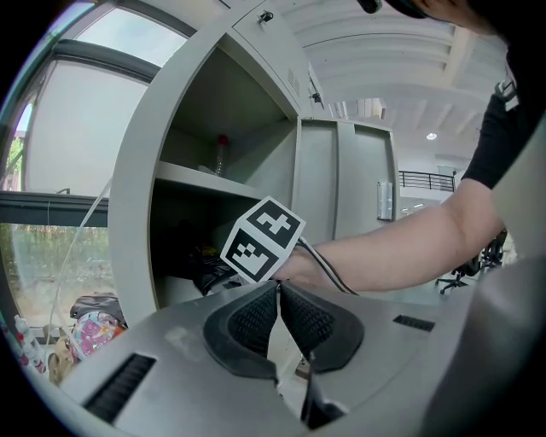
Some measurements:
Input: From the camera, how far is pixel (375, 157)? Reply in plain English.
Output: 9.9 inches from the camera.
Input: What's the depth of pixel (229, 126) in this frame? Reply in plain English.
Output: Estimated at 13.9 inches.
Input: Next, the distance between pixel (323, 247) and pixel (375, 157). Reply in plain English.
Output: It's about 11.0 inches.
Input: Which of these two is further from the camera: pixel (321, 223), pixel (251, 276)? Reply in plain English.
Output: Pixel (321, 223) is deeper.
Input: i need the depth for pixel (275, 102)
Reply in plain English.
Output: About 9.1 inches.
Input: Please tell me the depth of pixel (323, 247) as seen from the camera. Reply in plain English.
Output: Somewhere near 6.2 inches.
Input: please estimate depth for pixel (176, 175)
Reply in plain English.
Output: I'd say 5.0 inches.
